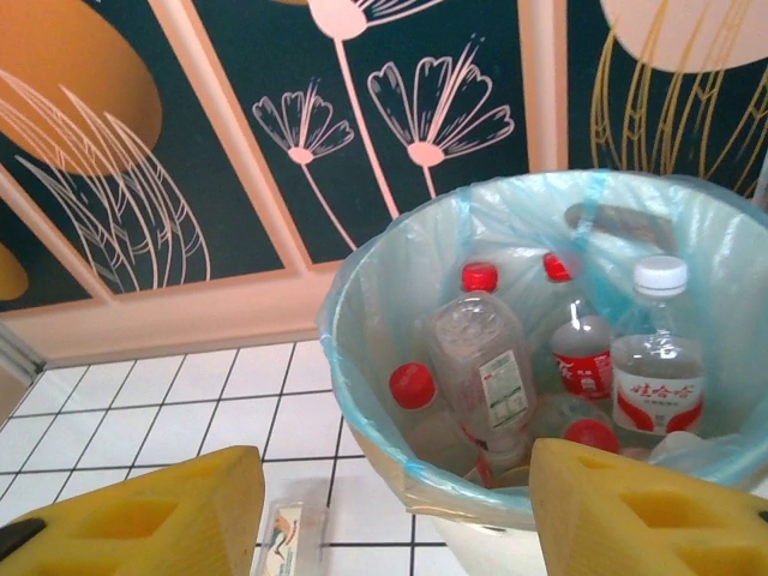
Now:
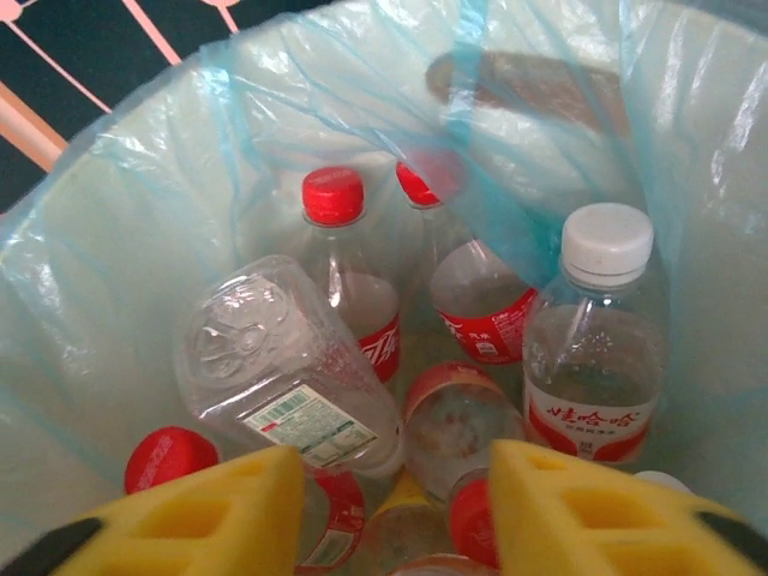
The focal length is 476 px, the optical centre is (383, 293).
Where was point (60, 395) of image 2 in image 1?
[371, 337]
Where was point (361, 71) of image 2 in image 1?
[532, 207]
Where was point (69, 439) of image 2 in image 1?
[373, 358]
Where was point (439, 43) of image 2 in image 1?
[576, 198]
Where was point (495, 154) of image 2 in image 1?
[601, 258]
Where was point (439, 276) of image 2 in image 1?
[560, 332]
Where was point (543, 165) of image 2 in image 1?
[630, 265]
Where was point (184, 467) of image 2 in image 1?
[427, 382]
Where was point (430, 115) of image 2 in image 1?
[565, 233]
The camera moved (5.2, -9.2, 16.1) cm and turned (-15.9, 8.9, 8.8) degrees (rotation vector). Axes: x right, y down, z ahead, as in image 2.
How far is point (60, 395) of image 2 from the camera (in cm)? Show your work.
In image 1: (371, 337)
Lens distortion: small
Corrected for the turn = (371, 337) rotated by (15.9, -8.9, -8.8) degrees = (292, 211)
Disparity in x = 292 - 60 = 232 px
Pixels from centre = 292 - 383 = -91 px
Depth = (focal length * move right - pixels from centre * move ahead) / disparity = (476 * 5.2 - (-91) * 16.1) / 232 = (2475.2 - (-1465.1)) / 232 = 3940.3 / 232 = 17.0 cm
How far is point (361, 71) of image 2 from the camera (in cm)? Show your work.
In image 1: (532, 207)
Lens distortion: small
Corrected for the turn = (532, 207) rotated by (15.9, -8.9, -8.8) degrees = (438, 47)
Disparity in x = 438 - 361 = 77 px
Pixels from centre = 438 - 383 = 55 px
Depth = (focal length * move right - pixels from centre * move ahead) / disparity = (476 * 5.2 - 55 * 16.1) / 77 = (2475.2 - 885.5) / 77 = 1589.7 / 77 = 20.6 cm
